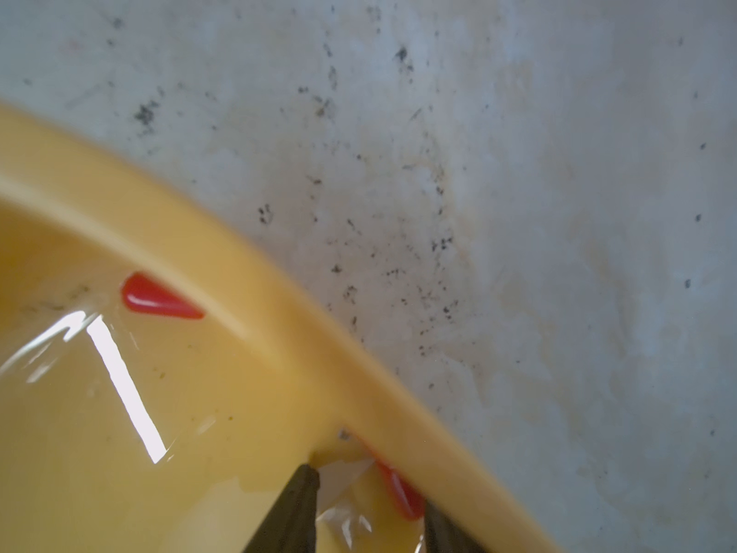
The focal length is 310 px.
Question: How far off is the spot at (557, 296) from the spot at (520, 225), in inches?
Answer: Going straight from the spot at (520, 225) to the spot at (557, 296) covers 1.1 in.

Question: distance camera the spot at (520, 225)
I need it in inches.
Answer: Along the camera's viewing axis, the spot at (520, 225) is 4.0 in out.

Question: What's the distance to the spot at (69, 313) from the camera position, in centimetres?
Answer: The spot at (69, 313) has a depth from the camera of 8.0 cm.

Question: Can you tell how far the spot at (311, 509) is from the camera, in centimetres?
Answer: In camera coordinates, the spot at (311, 509) has a depth of 7.8 cm.

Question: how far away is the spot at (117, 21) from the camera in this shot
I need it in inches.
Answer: Seen from the camera, the spot at (117, 21) lies at a depth of 2.9 in.

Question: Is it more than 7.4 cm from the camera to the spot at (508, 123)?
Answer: Yes

